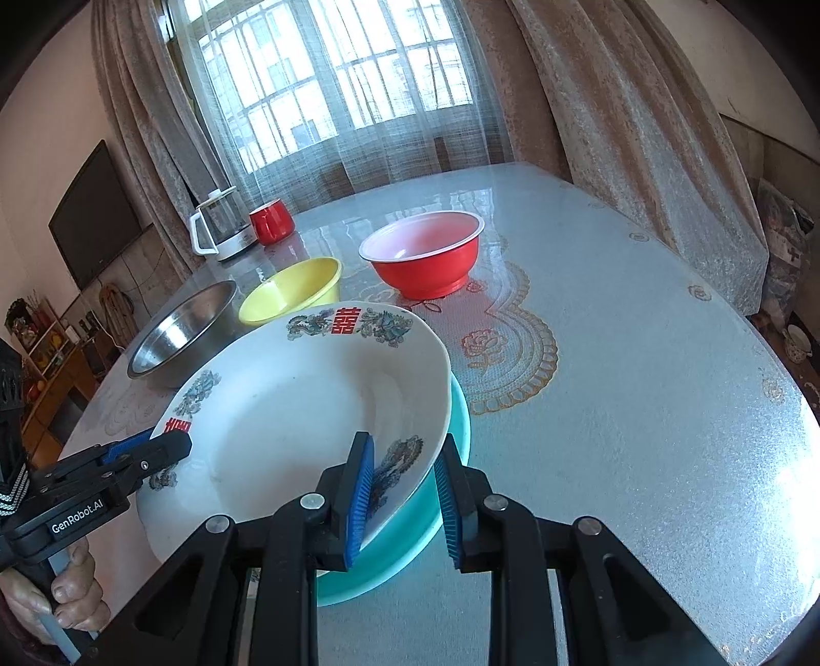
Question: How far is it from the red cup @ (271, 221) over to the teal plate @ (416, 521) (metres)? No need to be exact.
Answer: 0.65 metres

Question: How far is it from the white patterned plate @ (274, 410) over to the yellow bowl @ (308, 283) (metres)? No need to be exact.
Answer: 0.19 metres

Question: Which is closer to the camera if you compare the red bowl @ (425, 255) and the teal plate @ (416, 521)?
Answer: The teal plate

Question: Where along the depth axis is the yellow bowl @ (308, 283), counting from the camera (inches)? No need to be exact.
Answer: 13 inches

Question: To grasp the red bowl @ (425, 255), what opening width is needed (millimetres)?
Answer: 89 millimetres

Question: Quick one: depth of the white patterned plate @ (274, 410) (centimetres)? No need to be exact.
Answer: 20 centimetres

